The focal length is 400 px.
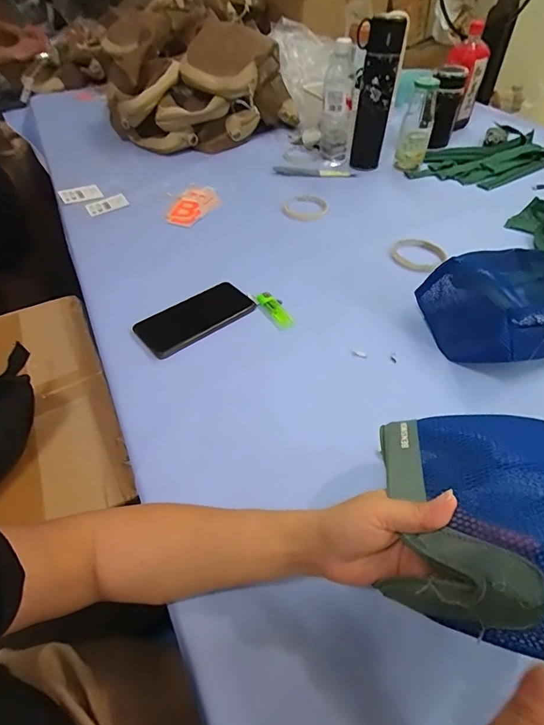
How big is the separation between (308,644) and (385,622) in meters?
0.06

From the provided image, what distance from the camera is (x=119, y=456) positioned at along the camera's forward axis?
48.0 centimetres

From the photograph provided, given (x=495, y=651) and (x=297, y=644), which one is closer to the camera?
(x=495, y=651)

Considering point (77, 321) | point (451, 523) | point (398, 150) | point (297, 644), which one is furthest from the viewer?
point (398, 150)

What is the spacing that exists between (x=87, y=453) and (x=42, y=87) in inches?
56.43

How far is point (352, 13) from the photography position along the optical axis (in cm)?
125.4

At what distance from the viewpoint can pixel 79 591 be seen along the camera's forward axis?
1.033 ft

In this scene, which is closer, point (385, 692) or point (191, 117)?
point (385, 692)

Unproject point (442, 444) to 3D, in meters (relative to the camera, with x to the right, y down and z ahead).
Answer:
(0.152, 0.074, 0.363)

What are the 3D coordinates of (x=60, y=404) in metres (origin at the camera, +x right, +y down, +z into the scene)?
(-0.287, 0.058, 0.538)

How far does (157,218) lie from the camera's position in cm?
79.4

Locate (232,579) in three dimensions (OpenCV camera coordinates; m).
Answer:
(-0.032, 0.172, 0.313)

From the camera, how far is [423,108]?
0.87 meters

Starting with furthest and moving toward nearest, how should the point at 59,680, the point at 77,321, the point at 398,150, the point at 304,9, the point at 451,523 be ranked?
the point at 304,9 > the point at 398,150 > the point at 77,321 > the point at 59,680 > the point at 451,523

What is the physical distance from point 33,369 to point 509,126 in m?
1.16

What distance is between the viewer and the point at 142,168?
1.15 meters

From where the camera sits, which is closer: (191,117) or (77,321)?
(77,321)

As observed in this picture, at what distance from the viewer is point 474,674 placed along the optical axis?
27.3cm

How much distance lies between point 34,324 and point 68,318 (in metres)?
0.05

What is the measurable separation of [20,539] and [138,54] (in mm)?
1199

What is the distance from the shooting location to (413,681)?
0.924ft

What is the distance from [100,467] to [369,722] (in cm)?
36.0

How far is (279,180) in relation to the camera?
3.043 ft
